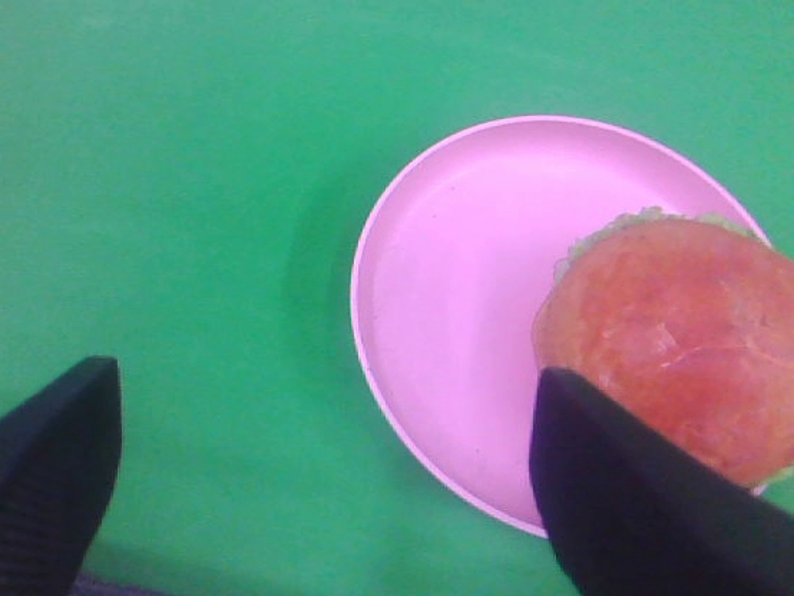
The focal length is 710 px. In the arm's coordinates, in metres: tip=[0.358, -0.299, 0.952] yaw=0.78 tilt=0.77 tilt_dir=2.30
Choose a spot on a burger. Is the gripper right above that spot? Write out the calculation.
Burger: pixel (672, 340)
Where the gripper would land: (298, 485)
Gap right in the picture ≈ 0.126 m
Gap up in the picture ≈ 0.042 m
Picture right, in the arm's axes = (cos(yaw), sin(yaw)) = (cos(0.78), sin(0.78)) = (0.711, 0.703)
Picture up, in the arm's axes = (-sin(yaw), cos(yaw)) = (-0.703, 0.711)
Move = gap right × picture right + gap up × picture up = 0.126 × (0.711, 0.703) + 0.042 × (-0.703, 0.711) = (0.060, 0.118) m
Goal = tip + move = (0.358, -0.299) + (0.060, 0.118) = (0.418, -0.181) m
Length of the move = √(0.060² + 0.118²) = 0.132 m
Lined up (within 0.02 m)? 0.132 ≥ 0.02, so no
